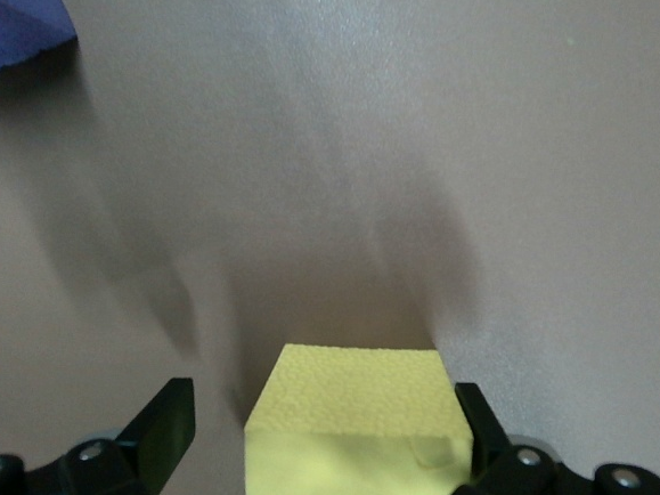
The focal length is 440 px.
how far to the yellow block from the fingertips
Give it in meters. -> approx 0.050 m
